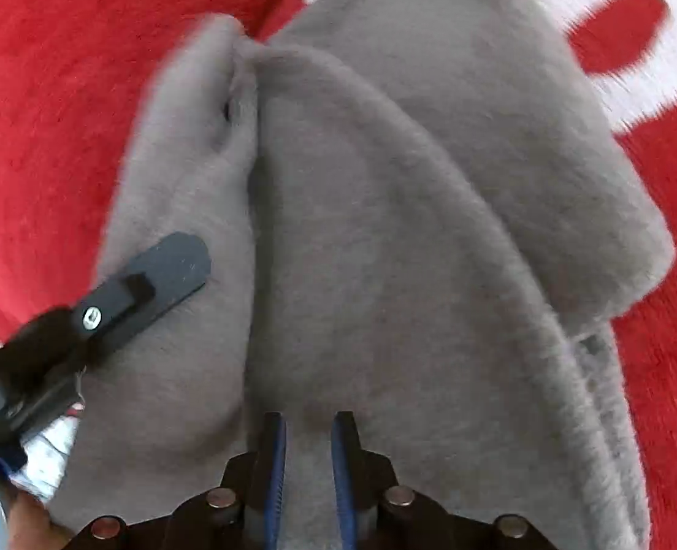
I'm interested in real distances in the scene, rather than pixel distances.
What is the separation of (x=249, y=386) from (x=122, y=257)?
0.070 m

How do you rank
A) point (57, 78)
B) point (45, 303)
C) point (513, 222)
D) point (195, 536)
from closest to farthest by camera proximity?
point (195, 536) < point (513, 222) < point (57, 78) < point (45, 303)

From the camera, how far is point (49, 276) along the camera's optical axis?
0.967 feet

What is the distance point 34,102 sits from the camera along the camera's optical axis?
0.504ft

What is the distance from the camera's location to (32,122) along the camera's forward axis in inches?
6.47

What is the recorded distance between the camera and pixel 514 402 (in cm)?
8.8

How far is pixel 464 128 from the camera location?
0.305ft

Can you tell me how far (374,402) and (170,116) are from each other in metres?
0.117

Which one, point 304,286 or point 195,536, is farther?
point 304,286

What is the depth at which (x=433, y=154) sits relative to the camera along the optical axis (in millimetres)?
95

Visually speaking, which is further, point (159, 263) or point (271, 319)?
point (271, 319)

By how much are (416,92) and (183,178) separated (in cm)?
7.7

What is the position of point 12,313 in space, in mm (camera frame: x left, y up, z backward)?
(405, -32, -341)

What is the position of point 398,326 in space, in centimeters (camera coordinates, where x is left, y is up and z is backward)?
(-1.8, -1.5, -11.0)

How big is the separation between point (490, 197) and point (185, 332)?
9.8cm

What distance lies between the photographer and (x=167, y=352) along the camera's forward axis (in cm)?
10.8

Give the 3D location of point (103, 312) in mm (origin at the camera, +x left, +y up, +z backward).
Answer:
(67, -9, -93)

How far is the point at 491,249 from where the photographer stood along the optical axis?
88 millimetres

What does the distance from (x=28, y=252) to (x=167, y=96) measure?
0.264 m

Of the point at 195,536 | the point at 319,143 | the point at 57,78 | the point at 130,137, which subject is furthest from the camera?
the point at 130,137

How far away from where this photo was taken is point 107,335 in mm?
96

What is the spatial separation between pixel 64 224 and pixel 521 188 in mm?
318

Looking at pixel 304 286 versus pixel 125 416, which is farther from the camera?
pixel 304 286
